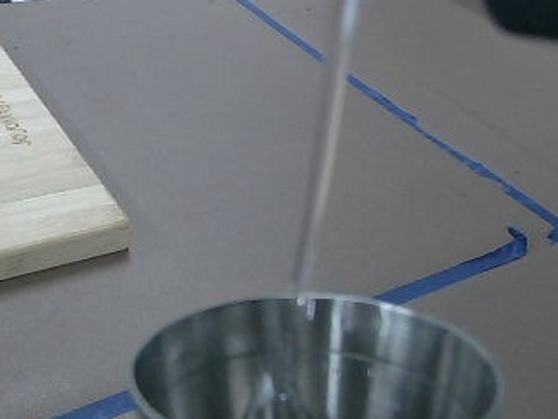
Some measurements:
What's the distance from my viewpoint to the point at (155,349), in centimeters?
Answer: Around 12.6 cm.
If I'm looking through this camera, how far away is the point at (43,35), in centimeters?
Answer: Roughly 58.0 cm.
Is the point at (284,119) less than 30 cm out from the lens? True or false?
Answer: false
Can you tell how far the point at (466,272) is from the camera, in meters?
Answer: Approximately 0.426 m.
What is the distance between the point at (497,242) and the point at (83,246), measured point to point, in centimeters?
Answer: I'd say 22.7 cm.
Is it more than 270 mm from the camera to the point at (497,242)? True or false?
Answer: true
